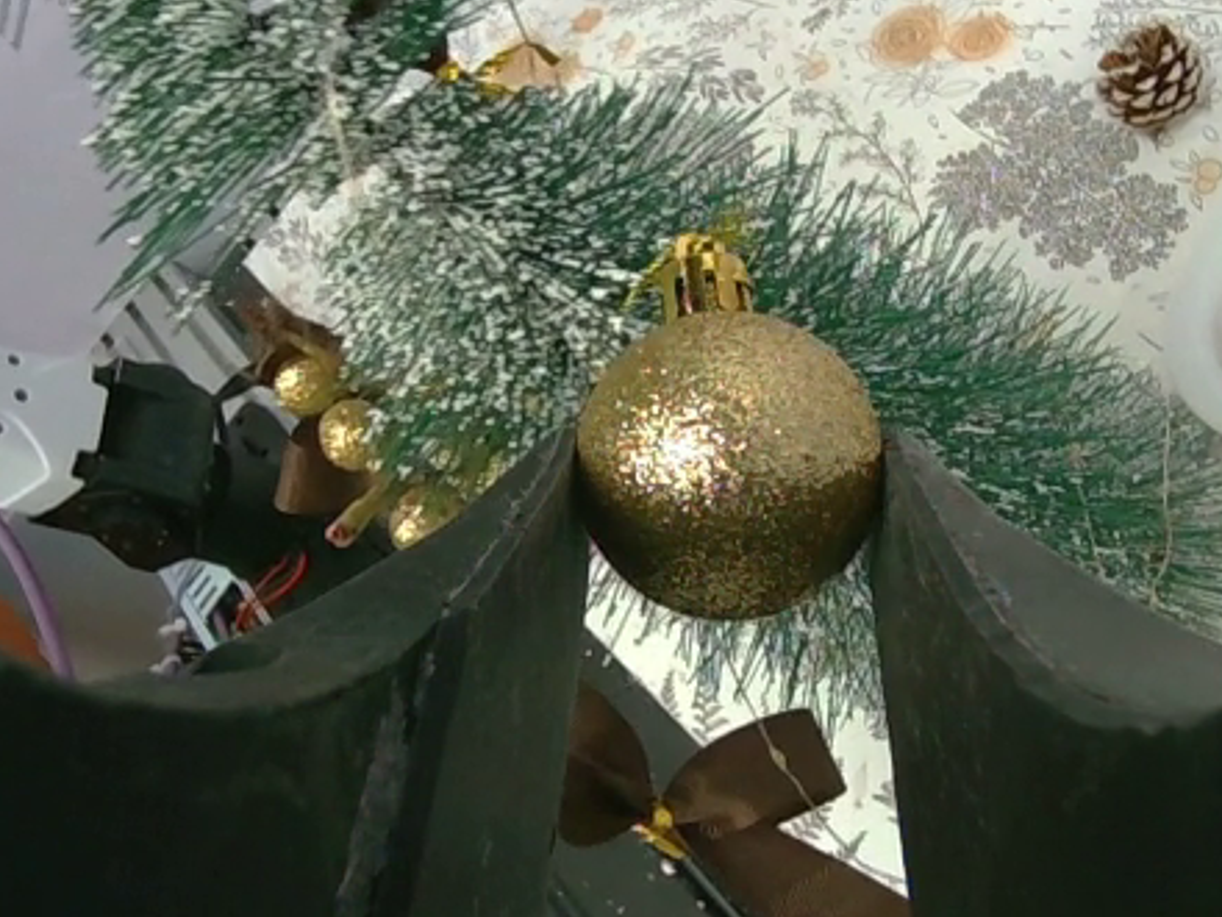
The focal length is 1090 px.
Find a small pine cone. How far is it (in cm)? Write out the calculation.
Location: (1153, 76)
Endpoints: (1108, 108), (1194, 47)
Size in the image = sqrt((1194 - 1108)^2 + (108 - 47)^2) = 105 px
Physical size: about 4.2 cm
Distance = focal length * physical size / size in the image = 1090 * 4.2 / 105 = 43.6 cm
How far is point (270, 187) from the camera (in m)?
0.16
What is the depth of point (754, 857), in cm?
22.2
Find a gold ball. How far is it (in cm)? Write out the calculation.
Location: (729, 432)
Endpoints: (730, 312), (730, 618)
Size in the image = 618 - 312 = 306 px
Physical size: about 3.6 cm
Distance = focal length * physical size / size in the image = 1090 * 3.6 / 306 = 12.8 cm
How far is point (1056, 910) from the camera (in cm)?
5.8
